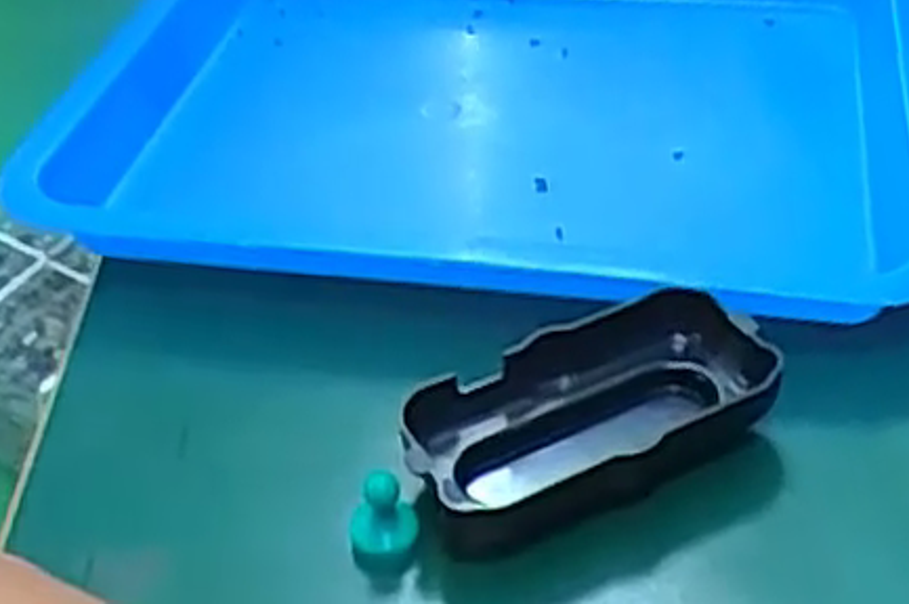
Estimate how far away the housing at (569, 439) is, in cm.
39.5
